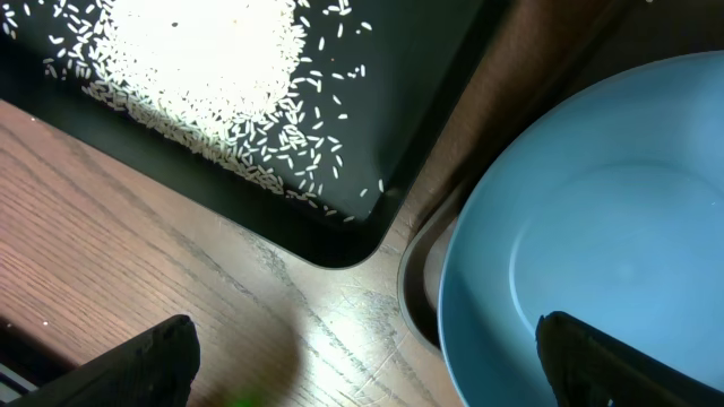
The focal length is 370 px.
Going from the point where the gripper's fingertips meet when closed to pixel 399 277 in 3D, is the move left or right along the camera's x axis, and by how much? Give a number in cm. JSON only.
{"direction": "right", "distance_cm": 2.1}

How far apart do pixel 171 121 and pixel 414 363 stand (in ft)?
0.66

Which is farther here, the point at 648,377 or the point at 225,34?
the point at 225,34

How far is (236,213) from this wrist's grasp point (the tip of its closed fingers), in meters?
0.12

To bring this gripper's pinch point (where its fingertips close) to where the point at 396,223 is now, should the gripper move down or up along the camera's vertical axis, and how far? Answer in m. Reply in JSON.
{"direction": "up", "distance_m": 0.023}

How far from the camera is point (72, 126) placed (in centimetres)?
19.6

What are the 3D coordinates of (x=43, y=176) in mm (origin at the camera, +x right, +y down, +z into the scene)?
(-202, -17, 228)

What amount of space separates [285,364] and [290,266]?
67 millimetres

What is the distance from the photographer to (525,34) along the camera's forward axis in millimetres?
178

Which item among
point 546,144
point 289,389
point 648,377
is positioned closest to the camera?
point 648,377

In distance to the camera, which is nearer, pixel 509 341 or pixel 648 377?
pixel 648 377

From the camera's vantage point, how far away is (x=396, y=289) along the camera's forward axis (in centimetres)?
21.2

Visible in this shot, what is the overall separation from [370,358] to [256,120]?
15.6 cm

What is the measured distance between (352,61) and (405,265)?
0.11m

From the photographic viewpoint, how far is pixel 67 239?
0.772 feet

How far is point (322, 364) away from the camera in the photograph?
23.0 cm

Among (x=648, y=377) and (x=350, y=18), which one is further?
(x=350, y=18)

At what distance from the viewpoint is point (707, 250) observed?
0.603ft

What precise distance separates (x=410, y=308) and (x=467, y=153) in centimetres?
9.2

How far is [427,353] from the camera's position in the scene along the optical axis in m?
0.22

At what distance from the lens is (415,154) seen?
193 mm

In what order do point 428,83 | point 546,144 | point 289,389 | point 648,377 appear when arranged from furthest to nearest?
point 289,389 → point 428,83 → point 546,144 → point 648,377

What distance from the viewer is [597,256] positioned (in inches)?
7.53

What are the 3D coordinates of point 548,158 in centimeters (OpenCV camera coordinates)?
(8.7, -2.2, 17.4)

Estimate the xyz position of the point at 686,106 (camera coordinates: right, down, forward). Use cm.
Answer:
(14.2, -4.3, 16.1)

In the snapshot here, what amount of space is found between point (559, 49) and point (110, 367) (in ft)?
0.68

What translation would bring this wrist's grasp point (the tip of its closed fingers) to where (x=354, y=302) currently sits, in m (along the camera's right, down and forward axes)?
(-0.005, 0.025, 0.123)
